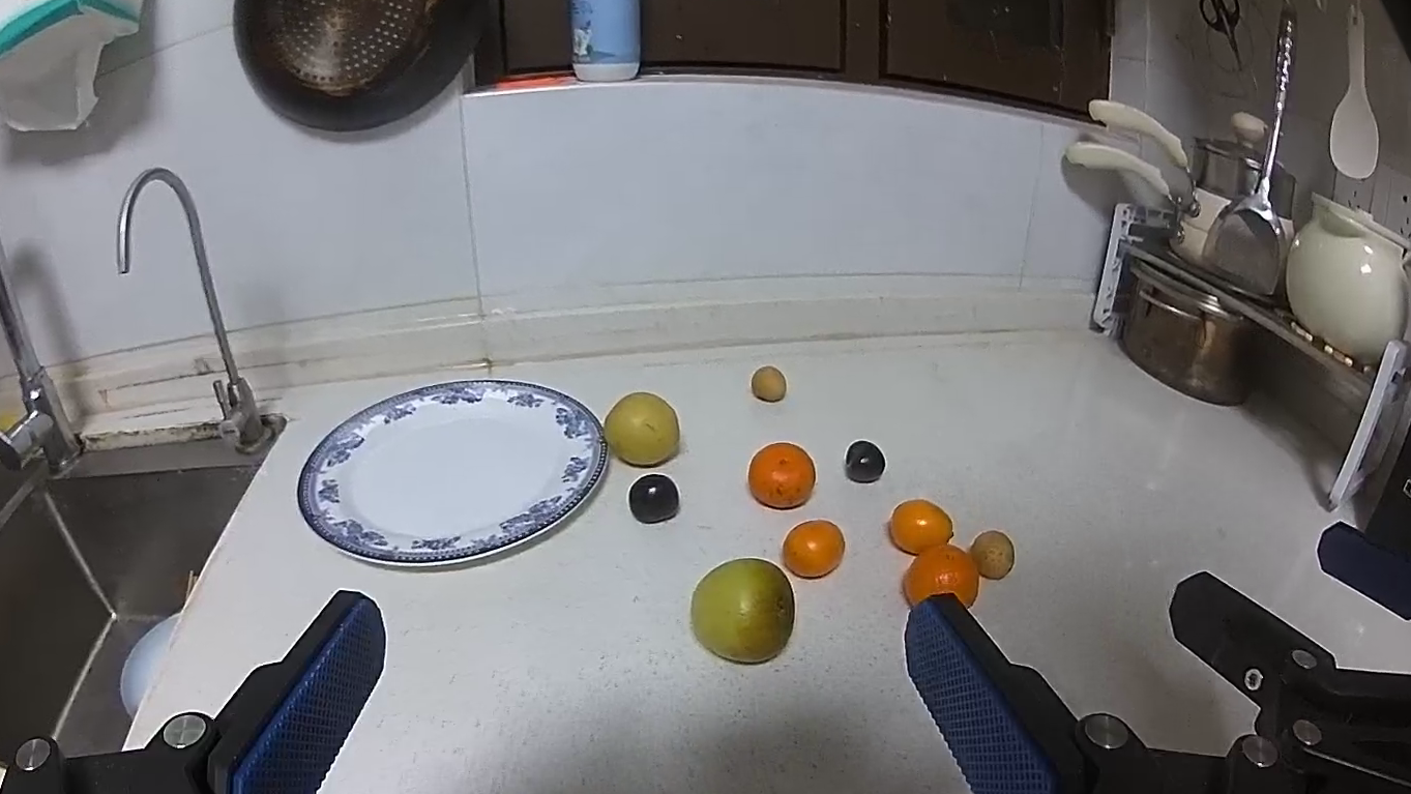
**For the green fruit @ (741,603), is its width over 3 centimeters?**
yes

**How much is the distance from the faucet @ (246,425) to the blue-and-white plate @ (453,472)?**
22.6 centimeters

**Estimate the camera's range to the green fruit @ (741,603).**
26.8 centimeters

